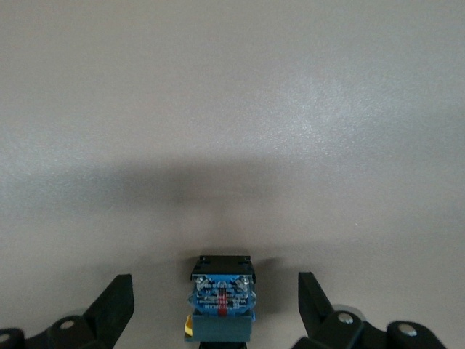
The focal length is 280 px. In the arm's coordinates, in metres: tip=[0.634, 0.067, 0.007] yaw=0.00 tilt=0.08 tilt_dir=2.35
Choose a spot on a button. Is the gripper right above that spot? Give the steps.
Button: at (221, 297)
Where the gripper would land: (215, 278)
Error right in the picture ≈ 0.005 m
Error up in the picture ≈ -0.002 m
Picture right, in the arm's axes = (cos(yaw), sin(yaw)) = (cos(0.00), sin(0.00)) = (1.000, 0.000)
Picture up, in the arm's axes = (-sin(yaw), cos(yaw)) = (0.000, 1.000)
Move = error right × picture right + error up × picture up = 0.005 × (1.000, 0.000) + (-0.002) × (0.000, 1.000) = (0.005, -0.002) m
Goal = tip + move = (0.634, 0.067) + (0.005, -0.002) = (0.639, 0.065) m
Length of the move = √(0.005² + (-0.002)²) = 0.005 m
Lined up (within 0.02 m)? 0.005 < 0.02, so yes
